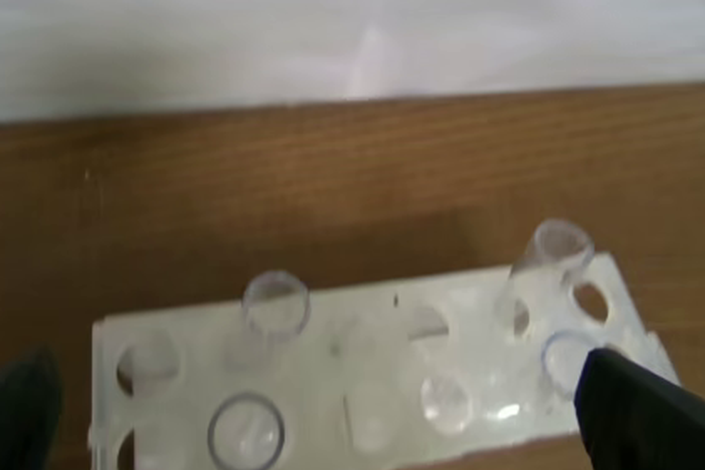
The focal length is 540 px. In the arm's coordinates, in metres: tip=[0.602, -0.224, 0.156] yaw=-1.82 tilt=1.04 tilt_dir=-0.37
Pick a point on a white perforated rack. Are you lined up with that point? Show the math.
White perforated rack: pixel (360, 365)
Where the gripper would land if it went straight down: (278, 433)
Offset right in the picture ≈ 0.024 m
Offset up in the picture ≈ 0.020 m
Picture right, in the arm's axes = (cos(yaw), sin(yaw)) = (cos(-1.82), sin(-1.82)) = (-0.247, -0.969)
Picture up, in the arm's axes = (-sin(yaw), cos(yaw)) = (0.969, -0.247)
Move = offset right × picture right + offset up × picture up = 0.024 × (-0.247, -0.969) + 0.020 × (0.969, -0.247) = (0.013, -0.028) m
Target = tip + move = (0.602, -0.224) + (0.013, -0.028) = (0.615, -0.252) m
Distance to move = √(0.013² + (-0.028)²) = 0.031 m
Lined up (within 0.02 m)? 0.031 ≥ 0.02, so no
